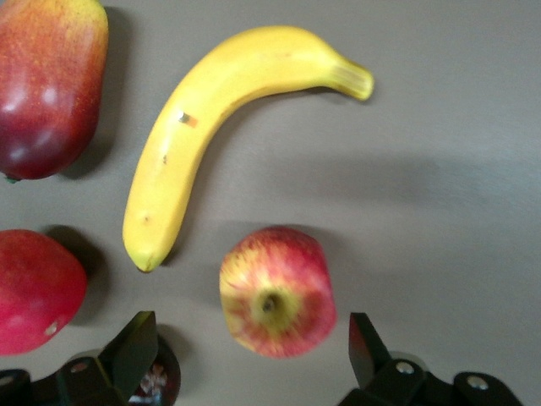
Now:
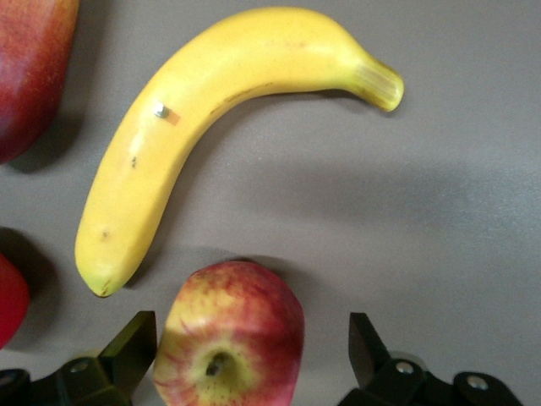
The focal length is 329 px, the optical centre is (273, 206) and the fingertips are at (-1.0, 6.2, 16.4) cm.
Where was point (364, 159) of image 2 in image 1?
[349, 141]
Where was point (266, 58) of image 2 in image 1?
[260, 68]
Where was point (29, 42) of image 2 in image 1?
[77, 74]
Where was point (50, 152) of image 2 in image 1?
[92, 160]
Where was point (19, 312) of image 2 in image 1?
[79, 293]
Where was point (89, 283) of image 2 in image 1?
[135, 261]
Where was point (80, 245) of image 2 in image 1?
[127, 230]
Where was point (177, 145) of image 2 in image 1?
[197, 143]
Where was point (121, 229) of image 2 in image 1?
[158, 213]
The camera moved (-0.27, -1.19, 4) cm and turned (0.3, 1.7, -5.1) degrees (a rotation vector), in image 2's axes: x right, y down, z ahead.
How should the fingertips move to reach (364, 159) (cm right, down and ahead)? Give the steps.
Match in image 1: (349, 141)
Lens distortion: small
Corrected for the turn = (349, 141) rotated by (-0.3, -1.7, 5.1) degrees = (344, 150)
Parallax in x = 344 − 364 = -20 px
Pixels from centre = 344 − 273 = 71 px
Depth = (focal length × move right − pixels from centre × move ahead) ÷ parallax = (329 × (-0.27) − 71 × 4) ÷ (-20) = (-88.83 − 284) ÷ (-20) = -372.83 ÷ (-20) = 18.6 cm
Right of the camera = (x − centre x) × depth ÷ focal length = (364 − 273) × 18.6 ÷ 329 = 5.1 cm
Down from the camera = (y − centre y) × depth ÷ focal length = (159 − 206) × 18.6 ÷ 329 = -2.7 cm
From the fingertips = (right, down, depth) − fingertips = (5.1, -2.7, 18.6) − (-1.0, 6.2, 16.4) = (6.1, -8.9, 2.2) cm
Would closing now pinch that exact spot? no
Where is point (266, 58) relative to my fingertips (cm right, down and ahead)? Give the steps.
Match in image 1: (260, 68)
Lens distortion: small
Corrected for the turn = (260, 68) rotated by (-0.3, -1.7, 5.1) degrees = (263, 69)
Parallax in y = 69 − 58 = 11 px
Pixels from centre = 69 − 206 = -137 px
Depth = (focal length × move down − pixels from centre × move ahead) ÷ parallax = (329 × (-1.19) − (-137) × 4) ÷ 11 = (-391.51 − (-548)) ÷ 11 = 156.49 ÷ 11 = 14.2 cm
Right of the camera = (x − centre x) × depth ÷ focal length = (266 − 273) × 14.2 ÷ 329 = -0.3 cm
Down from the camera = (y − centre y) × depth ÷ focal length = (58 − 206) × 14.2 ÷ 329 = -6.4 cm
From the fingertips = (right, down, depth) − fingertips = (-0.3, -6.4, 14.2) − (-1.0, 6.2, 16.4) = (0.7, -12.6, -2.2) cm
Would closing now pinch that exact spot? no
